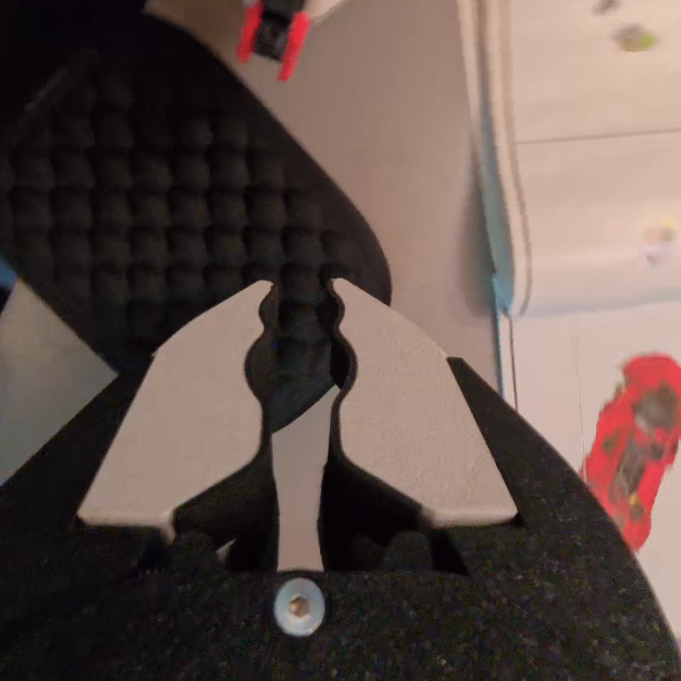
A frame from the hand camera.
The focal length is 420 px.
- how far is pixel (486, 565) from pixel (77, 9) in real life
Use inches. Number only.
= 9.4
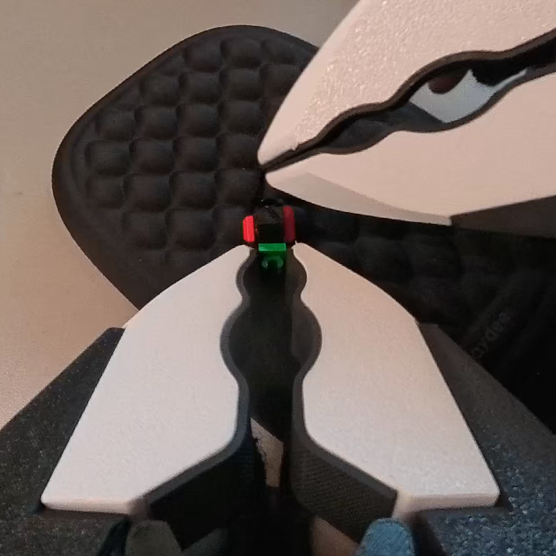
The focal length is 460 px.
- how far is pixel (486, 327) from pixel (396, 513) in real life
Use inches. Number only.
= 3.6
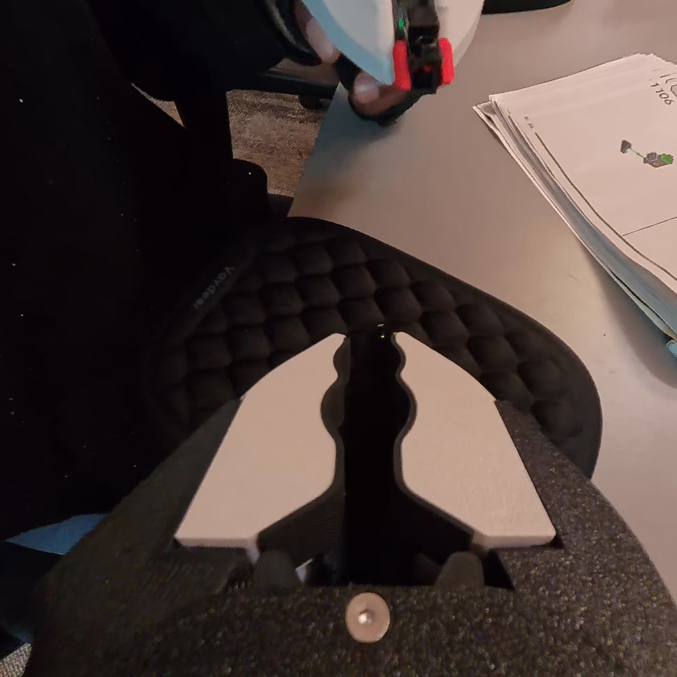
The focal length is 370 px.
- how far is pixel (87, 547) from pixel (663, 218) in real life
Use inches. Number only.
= 10.1
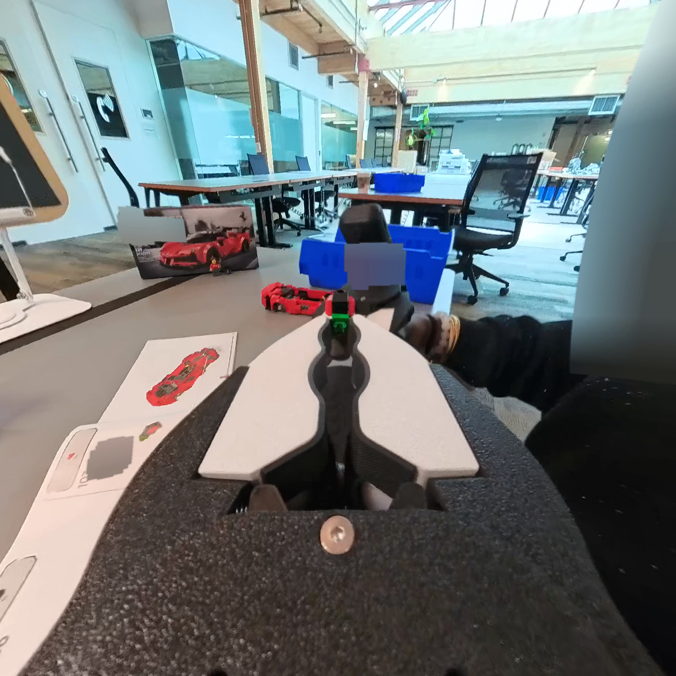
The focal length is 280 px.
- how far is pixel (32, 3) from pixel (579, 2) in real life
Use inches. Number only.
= 293.0
